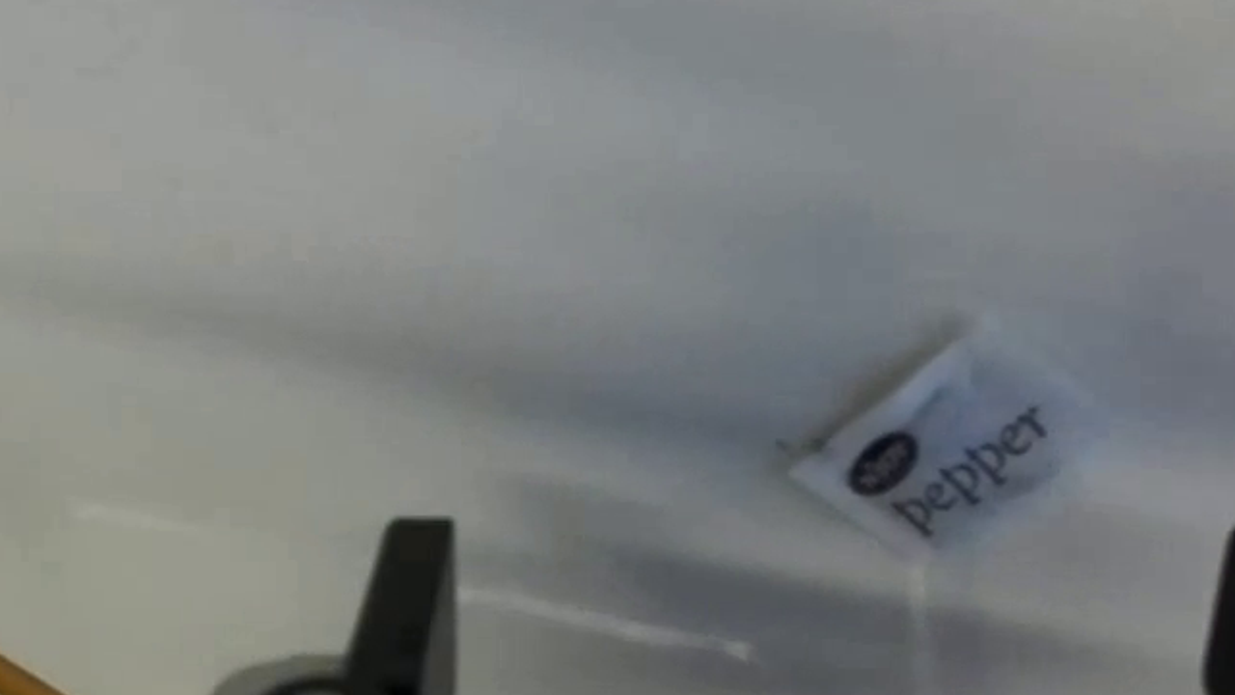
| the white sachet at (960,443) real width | 4 cm |
